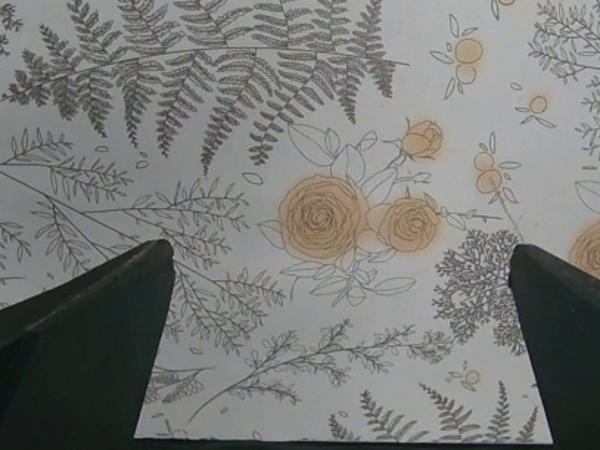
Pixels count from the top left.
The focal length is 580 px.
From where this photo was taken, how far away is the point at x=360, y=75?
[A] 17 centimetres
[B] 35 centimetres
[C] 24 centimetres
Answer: C
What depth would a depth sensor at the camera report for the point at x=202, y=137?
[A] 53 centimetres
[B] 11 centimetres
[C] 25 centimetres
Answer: C
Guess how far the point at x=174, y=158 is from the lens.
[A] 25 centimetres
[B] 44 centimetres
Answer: A
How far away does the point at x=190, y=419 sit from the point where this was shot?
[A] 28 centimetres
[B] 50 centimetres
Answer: A
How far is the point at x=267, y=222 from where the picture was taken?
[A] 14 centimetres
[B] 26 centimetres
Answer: B
